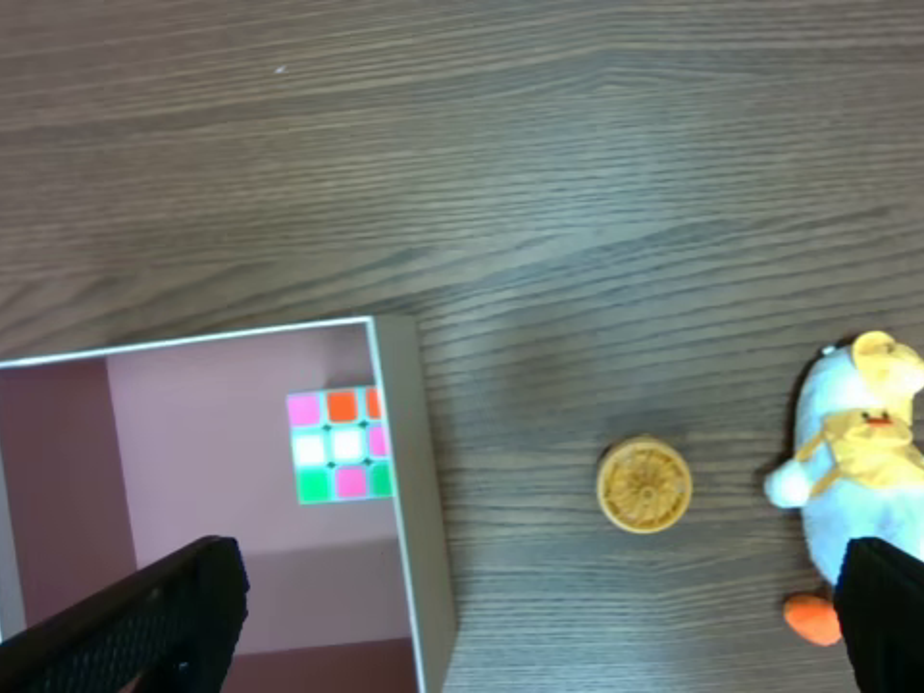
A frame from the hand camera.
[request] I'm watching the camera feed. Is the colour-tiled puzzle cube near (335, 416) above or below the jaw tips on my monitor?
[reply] Above
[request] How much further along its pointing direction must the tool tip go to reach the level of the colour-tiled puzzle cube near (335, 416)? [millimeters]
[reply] Around 193 millimeters
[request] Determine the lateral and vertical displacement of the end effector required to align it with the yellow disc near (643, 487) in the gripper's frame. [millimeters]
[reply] Right by 60 millimeters, down by 138 millimeters
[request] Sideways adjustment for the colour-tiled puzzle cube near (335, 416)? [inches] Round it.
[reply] Left by 4 inches
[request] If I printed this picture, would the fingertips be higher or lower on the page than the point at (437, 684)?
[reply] Higher
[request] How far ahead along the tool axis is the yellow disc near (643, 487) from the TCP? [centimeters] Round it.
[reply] Around 20 centimeters
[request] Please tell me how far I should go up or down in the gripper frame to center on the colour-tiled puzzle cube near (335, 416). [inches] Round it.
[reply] Down by 4 inches
